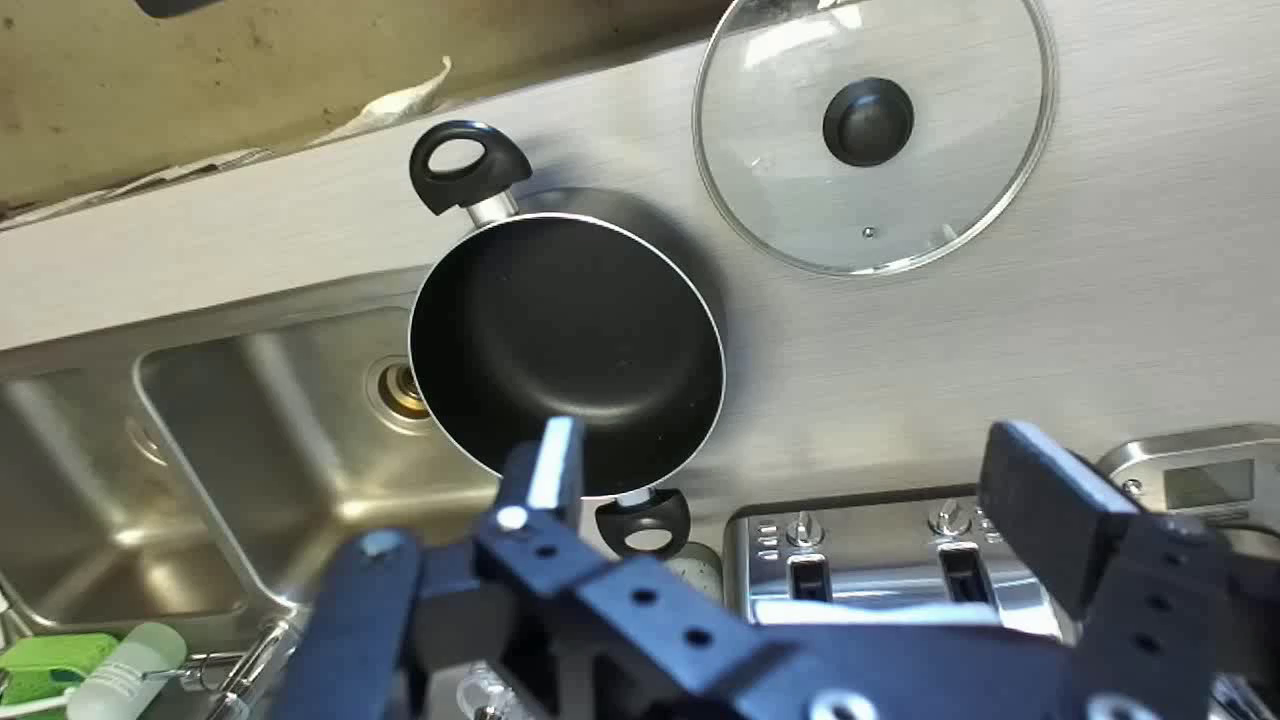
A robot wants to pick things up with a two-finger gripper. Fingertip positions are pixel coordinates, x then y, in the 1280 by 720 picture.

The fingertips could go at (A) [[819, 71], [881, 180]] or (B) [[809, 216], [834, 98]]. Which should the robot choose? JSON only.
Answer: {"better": "A", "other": "finger_hits_object"}

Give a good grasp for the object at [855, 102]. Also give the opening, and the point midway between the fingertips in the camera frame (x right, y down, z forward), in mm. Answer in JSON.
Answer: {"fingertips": [[813, 150], [919, 85]], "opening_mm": 80, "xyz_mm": [154, -170, 512]}

